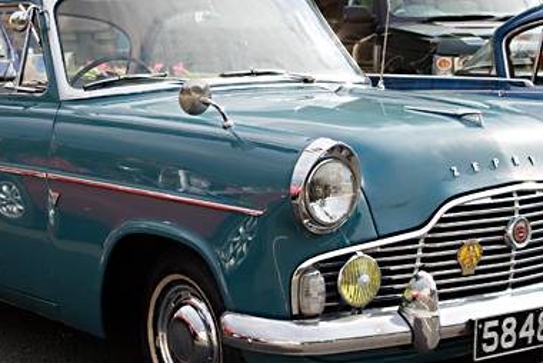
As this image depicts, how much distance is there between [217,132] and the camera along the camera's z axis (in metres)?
4.81

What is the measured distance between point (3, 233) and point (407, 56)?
7.99 metres

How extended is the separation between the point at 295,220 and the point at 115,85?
5.04 ft

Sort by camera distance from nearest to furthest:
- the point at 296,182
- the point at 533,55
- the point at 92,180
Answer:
the point at 296,182, the point at 92,180, the point at 533,55

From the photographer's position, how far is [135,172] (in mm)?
5018

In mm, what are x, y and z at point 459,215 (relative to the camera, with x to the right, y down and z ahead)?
(631, 113, 4676)

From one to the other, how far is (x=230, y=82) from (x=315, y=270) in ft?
5.03

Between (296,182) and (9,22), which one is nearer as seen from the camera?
(296,182)

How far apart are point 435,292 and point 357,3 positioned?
9640 mm

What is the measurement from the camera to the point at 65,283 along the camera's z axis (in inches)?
213

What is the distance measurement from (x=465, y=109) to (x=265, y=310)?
1.30 meters

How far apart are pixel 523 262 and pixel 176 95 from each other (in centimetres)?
159

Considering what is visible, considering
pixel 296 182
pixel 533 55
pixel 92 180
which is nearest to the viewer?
pixel 296 182

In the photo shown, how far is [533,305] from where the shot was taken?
15.6ft

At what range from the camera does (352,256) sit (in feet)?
14.6

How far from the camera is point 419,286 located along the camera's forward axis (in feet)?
14.7

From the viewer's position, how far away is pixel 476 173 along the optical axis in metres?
4.73

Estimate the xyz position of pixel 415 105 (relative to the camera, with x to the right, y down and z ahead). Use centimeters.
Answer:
(56, -30, 546)

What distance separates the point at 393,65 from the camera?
529 inches

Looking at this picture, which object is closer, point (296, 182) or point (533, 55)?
point (296, 182)

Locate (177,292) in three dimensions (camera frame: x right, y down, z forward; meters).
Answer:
(-0.34, 0.40, 4.97)

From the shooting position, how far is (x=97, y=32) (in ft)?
18.9

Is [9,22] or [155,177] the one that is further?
[9,22]
